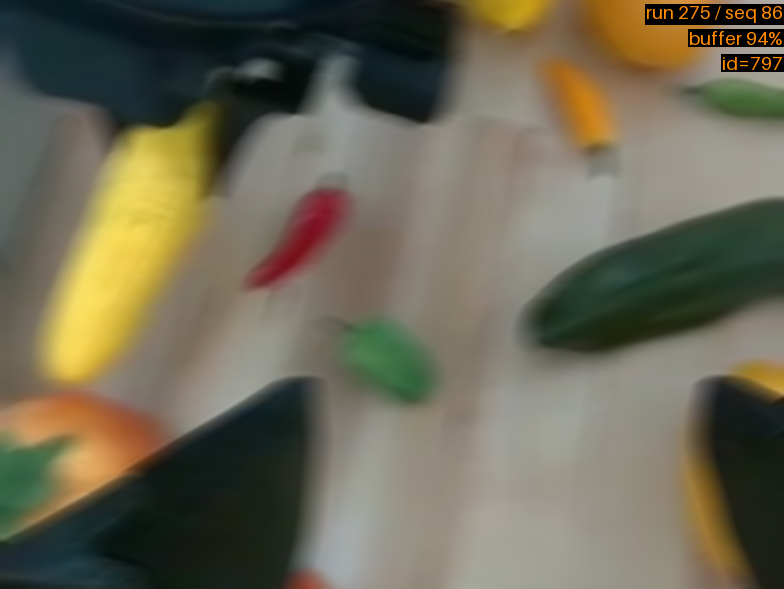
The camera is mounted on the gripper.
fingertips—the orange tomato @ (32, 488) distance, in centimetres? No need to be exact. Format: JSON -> {"answer_cm": 19}
